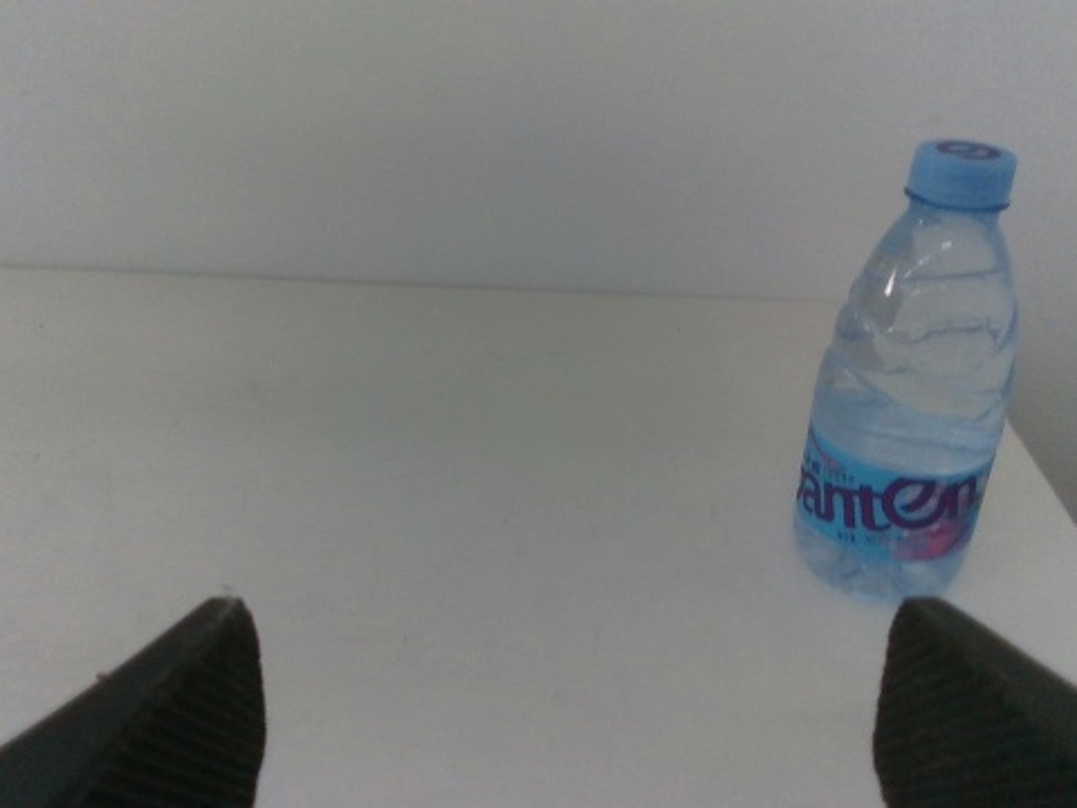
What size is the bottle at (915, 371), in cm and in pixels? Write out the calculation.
Actual span ≈ 16.5 cm
Opposite edges: (873, 597), (958, 142)
Span in pixels = √((958 - 873)² + (597 - 142)²) = 463 px
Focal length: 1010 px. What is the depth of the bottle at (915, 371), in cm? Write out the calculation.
Depth = focal length · actual span / span in pixels = 1010 · 16.5 / 463 = 36.0 cm
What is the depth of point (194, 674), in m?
0.097
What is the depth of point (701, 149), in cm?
59.7
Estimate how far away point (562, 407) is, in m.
0.509
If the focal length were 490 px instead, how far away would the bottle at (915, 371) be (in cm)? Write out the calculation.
Depth = focal length · actual span / span in pixels = 490 · 16.5 / 463 = 17.5 cm
